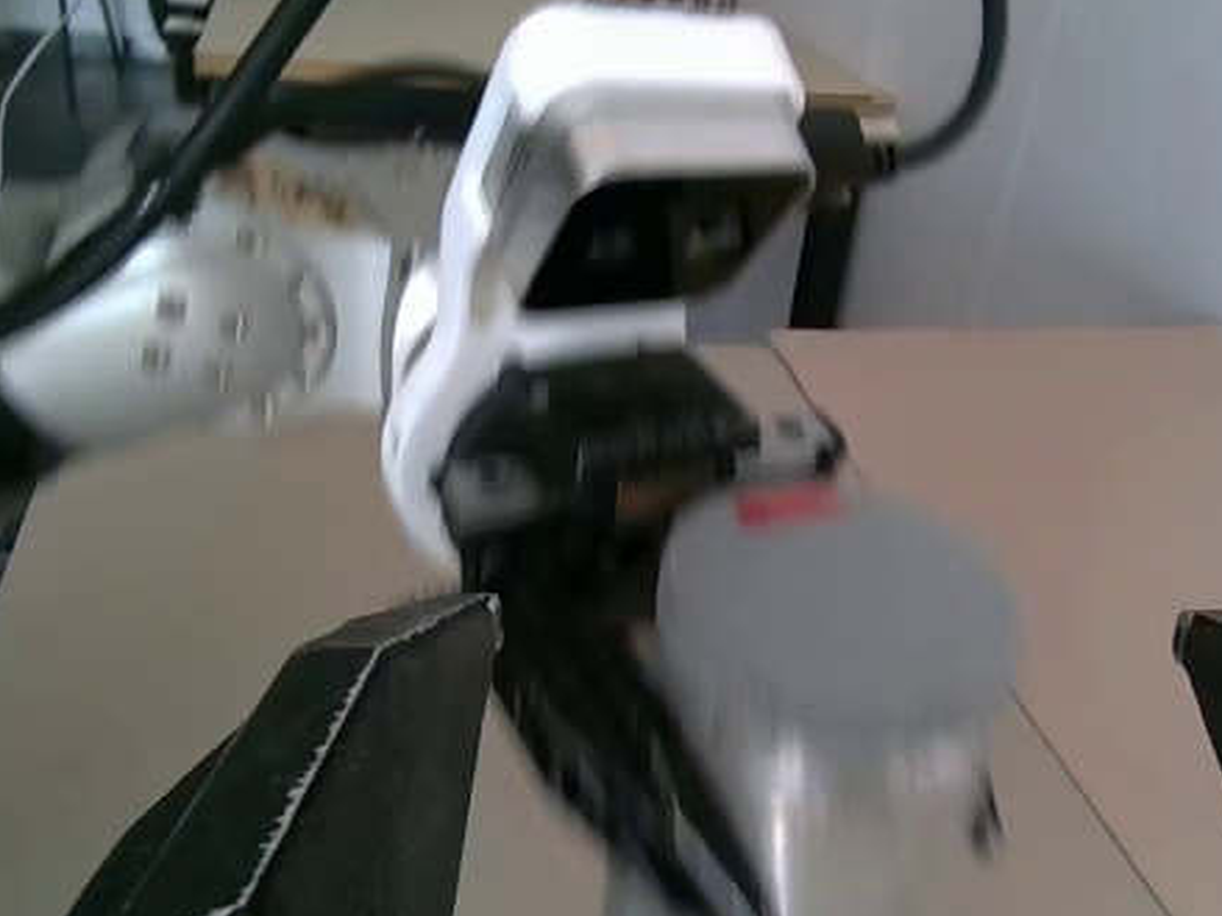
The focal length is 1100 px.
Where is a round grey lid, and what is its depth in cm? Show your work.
Position in the image: (822, 597)
Endpoints: (660, 575), (1017, 635)
Span in pixels = sqrt((1017 - 660)**2 + (635 - 575)**2) = 362 px
Actual span ~ 4.5 cm
Depth = focal length * actual span / span in pixels = 1100 * 4.5 / 362 = 13.7 cm
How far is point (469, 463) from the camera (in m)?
0.167
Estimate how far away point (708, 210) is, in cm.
15.6
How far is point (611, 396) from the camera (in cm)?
17.3
